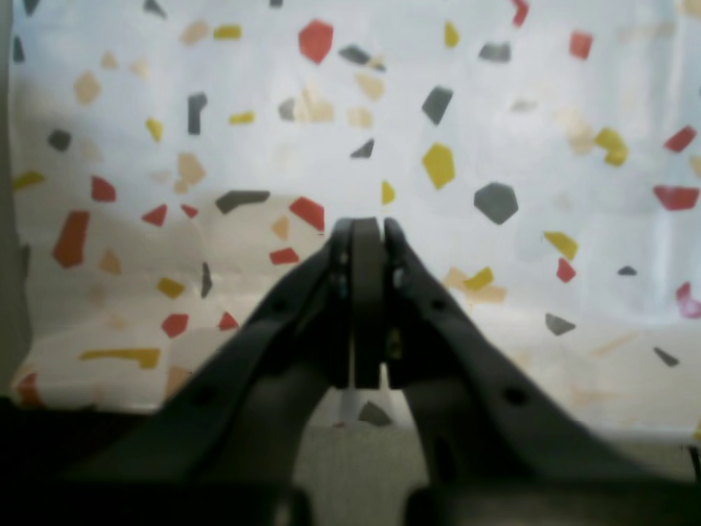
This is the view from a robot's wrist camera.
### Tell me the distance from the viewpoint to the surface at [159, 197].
It's 14.8 centimetres away.

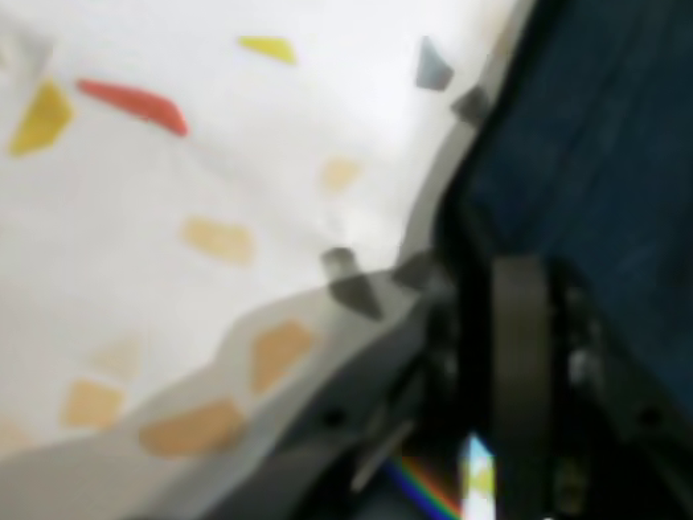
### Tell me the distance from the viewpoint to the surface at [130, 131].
It's 10.7 centimetres away.

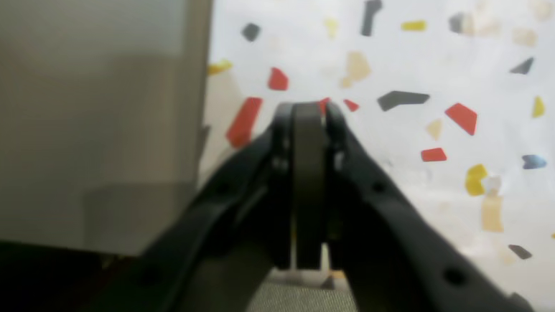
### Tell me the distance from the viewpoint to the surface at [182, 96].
It's 16.7 centimetres away.

